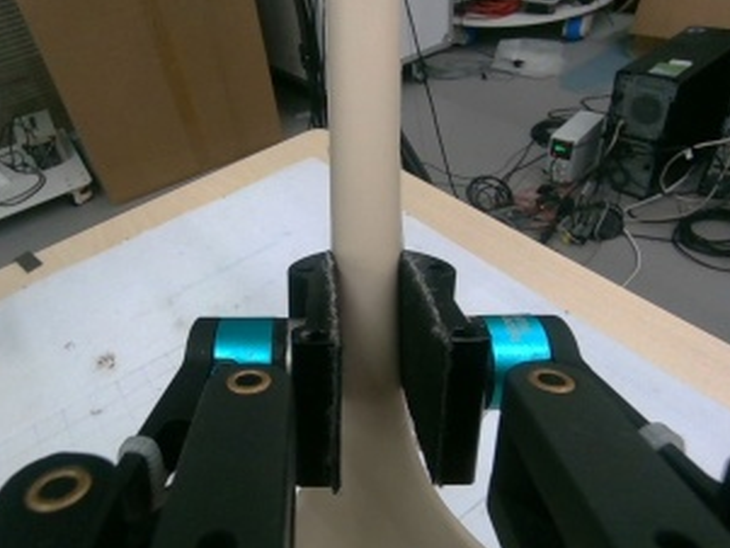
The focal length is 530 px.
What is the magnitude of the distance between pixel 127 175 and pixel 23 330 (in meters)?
1.582

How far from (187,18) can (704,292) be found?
5.652 feet

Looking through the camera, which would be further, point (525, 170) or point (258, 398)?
point (525, 170)

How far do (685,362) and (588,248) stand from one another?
3.754ft

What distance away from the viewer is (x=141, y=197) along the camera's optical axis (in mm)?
1981

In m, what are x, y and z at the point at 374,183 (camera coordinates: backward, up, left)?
(-0.100, 0.017, -0.002)

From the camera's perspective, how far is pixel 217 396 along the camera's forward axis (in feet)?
0.204

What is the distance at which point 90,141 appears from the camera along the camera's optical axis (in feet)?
5.872

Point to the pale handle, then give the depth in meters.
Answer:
(362,134), 0.098 meters

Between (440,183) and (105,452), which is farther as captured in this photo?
(440,183)

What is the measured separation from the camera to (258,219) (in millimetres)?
600

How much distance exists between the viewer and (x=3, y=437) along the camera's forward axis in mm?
398

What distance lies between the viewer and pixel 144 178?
6.385 feet

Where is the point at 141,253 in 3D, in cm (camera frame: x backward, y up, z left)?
(-57.4, 2.3, 25.2)

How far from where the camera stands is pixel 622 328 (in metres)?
0.454

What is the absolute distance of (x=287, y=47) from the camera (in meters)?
2.248

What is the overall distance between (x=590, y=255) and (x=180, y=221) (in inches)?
47.15

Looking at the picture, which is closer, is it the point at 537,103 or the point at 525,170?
the point at 525,170
